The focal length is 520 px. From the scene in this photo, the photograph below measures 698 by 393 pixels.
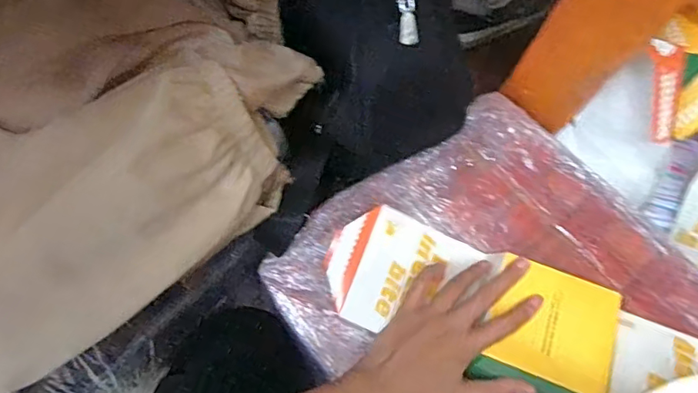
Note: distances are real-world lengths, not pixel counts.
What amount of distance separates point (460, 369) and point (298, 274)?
0.523 feet

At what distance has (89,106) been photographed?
30.7 centimetres

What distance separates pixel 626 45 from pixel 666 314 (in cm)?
24.2

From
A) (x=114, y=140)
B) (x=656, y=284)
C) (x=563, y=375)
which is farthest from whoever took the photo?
(x=656, y=284)

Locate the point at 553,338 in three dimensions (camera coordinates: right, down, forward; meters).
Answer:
(0.154, 0.108, 0.436)

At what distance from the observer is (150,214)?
1.042ft

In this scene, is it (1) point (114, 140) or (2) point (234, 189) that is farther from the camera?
(2) point (234, 189)

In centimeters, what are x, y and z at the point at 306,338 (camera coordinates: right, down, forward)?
(-4.0, 12.5, 47.1)

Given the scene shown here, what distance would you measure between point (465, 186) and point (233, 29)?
10.71 inches

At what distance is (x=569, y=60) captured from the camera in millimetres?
522

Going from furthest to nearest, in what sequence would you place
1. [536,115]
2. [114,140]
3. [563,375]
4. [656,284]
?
[536,115] > [656,284] > [563,375] > [114,140]

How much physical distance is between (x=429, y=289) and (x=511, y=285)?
0.211ft

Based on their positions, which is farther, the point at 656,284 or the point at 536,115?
the point at 536,115

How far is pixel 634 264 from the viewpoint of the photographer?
1.725 ft

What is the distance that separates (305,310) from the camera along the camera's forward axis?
1.583ft

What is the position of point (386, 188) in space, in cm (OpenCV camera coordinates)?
(3.5, -0.9, 53.0)

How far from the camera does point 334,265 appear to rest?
1.557 feet

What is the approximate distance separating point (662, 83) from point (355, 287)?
383 mm

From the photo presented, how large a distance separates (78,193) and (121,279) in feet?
0.226

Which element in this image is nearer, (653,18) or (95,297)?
(95,297)

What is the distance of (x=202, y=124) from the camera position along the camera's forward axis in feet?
1.030

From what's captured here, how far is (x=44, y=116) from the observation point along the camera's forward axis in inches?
11.84

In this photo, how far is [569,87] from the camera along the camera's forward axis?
547 mm
